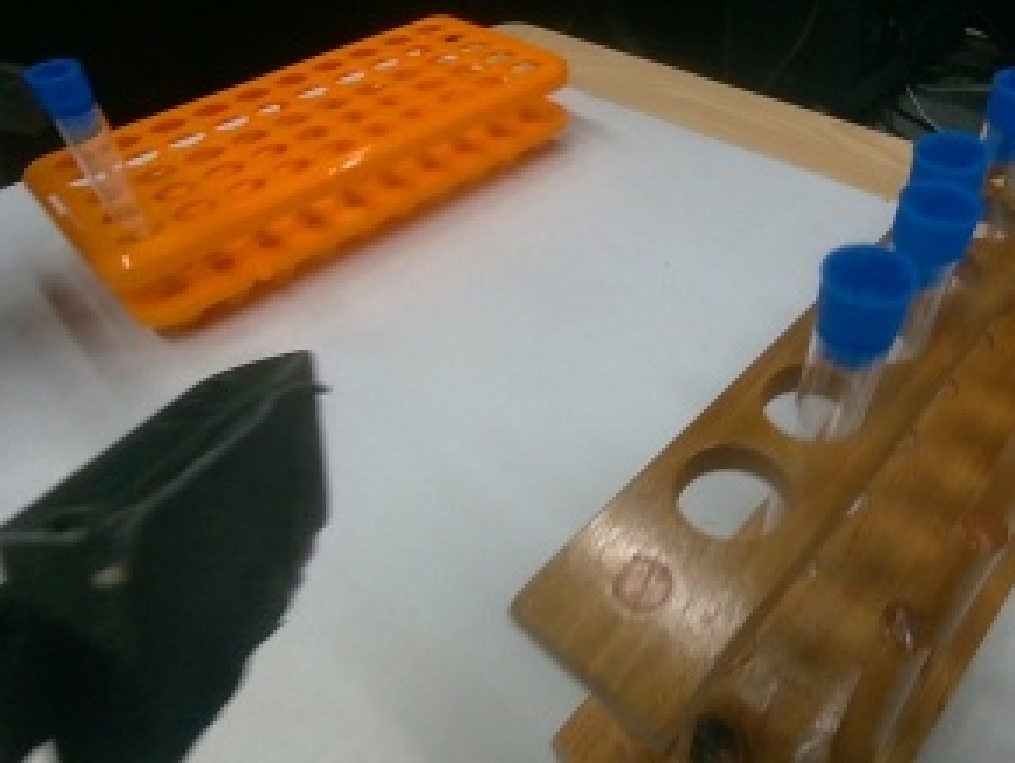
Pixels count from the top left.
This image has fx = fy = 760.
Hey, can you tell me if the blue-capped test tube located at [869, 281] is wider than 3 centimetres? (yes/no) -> No.
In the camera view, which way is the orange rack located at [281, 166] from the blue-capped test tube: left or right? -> Left.
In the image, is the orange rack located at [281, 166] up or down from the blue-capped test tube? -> Up.
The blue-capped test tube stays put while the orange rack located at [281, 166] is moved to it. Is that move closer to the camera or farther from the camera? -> Closer.
